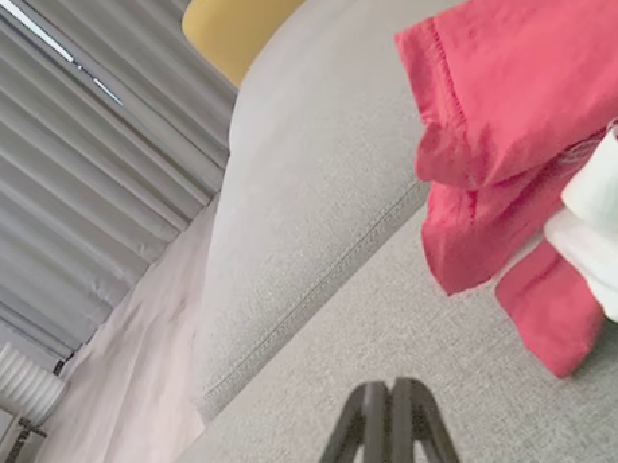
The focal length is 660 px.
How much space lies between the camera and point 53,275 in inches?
156.71

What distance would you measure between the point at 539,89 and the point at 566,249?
4.9 cm

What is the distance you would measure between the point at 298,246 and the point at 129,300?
3.28 metres

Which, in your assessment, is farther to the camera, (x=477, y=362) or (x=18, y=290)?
(x=18, y=290)

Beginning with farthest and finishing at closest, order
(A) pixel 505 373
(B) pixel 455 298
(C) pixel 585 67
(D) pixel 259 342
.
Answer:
(D) pixel 259 342 > (B) pixel 455 298 > (A) pixel 505 373 > (C) pixel 585 67

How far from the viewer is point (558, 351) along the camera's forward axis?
197 mm

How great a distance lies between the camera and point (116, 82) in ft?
12.12

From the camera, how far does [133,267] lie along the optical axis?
3.99m

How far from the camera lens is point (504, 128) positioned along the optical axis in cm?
21.1

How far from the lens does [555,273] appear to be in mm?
203

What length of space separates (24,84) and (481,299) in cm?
379.8

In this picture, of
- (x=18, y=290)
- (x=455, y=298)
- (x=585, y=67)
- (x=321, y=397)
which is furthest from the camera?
(x=18, y=290)

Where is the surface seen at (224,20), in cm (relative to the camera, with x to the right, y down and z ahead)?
(-31.7, -79.8, 278.7)

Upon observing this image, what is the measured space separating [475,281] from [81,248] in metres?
3.96

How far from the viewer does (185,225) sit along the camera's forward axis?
154.48 inches

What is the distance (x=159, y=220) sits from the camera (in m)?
3.91

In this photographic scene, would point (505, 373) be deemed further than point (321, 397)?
No

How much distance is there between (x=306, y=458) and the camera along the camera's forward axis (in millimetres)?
288

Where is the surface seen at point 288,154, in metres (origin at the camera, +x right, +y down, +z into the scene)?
(-0.023, -0.092, 0.853)

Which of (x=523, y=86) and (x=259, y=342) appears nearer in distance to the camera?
(x=523, y=86)

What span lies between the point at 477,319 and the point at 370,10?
1.07 meters

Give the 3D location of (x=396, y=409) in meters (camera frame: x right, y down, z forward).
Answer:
(0.013, 0.026, 0.093)

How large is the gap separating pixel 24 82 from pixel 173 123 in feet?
2.42
